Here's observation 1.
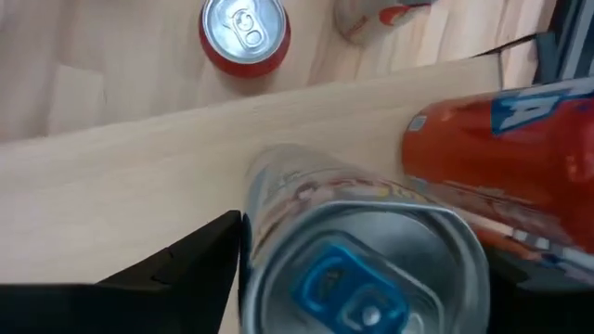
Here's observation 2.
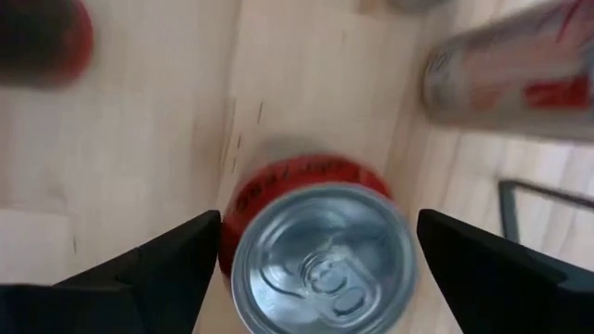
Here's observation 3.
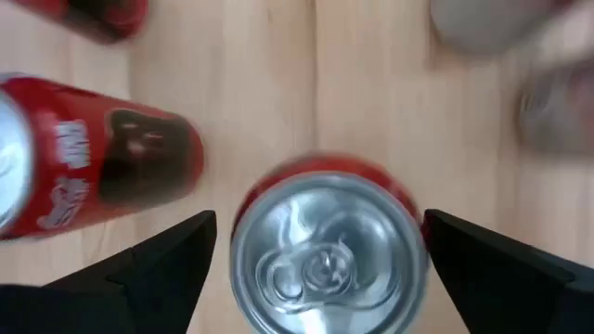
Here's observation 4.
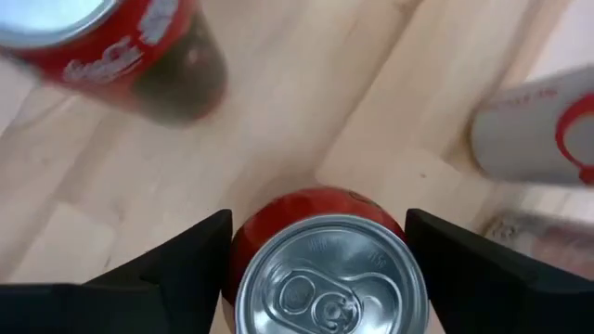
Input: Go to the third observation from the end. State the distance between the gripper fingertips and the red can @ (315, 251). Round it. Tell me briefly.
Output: Around 1 inch to the red can @ (315, 251).
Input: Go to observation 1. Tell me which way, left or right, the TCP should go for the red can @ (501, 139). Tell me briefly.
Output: Right, as far as I can tell.
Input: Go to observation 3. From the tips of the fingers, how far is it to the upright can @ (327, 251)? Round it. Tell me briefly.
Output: About 1 inch from the upright can @ (327, 251).
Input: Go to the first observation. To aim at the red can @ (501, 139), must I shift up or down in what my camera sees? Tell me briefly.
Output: Up, in its own frame.
